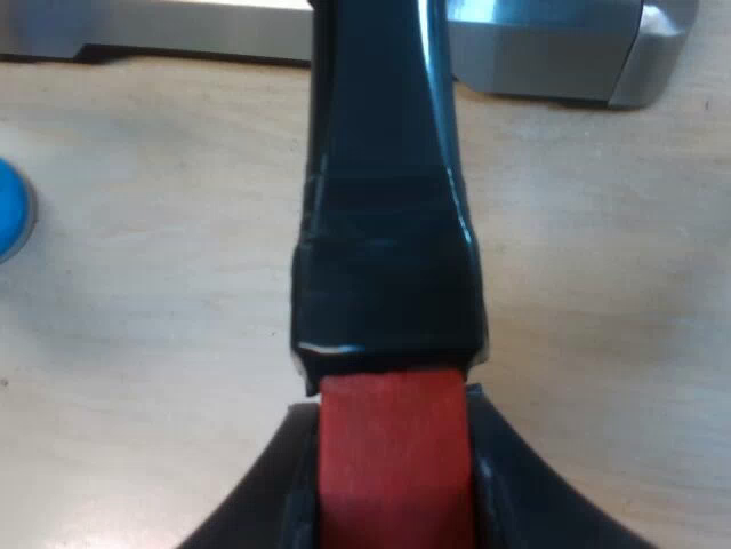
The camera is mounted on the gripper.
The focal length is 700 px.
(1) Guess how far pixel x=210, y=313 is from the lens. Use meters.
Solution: 0.291 m
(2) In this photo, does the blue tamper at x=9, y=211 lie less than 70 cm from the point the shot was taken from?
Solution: yes
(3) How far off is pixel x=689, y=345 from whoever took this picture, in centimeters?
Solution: 28.0 cm
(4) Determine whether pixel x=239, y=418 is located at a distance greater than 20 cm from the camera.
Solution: yes
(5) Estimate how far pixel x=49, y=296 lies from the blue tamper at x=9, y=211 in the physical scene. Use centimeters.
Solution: 3.8 cm
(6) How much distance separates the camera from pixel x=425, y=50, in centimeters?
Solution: 10.4 cm
